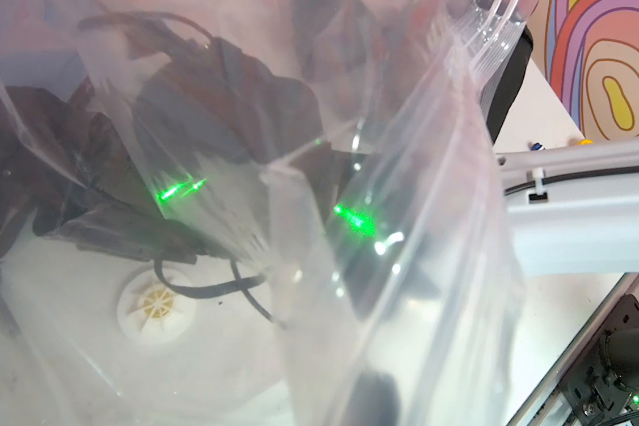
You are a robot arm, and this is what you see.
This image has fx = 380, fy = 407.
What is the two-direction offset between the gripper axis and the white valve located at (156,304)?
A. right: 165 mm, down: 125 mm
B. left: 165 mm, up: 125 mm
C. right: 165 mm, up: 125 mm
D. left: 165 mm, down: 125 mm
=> D
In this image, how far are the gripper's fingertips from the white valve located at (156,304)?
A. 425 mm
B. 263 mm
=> B
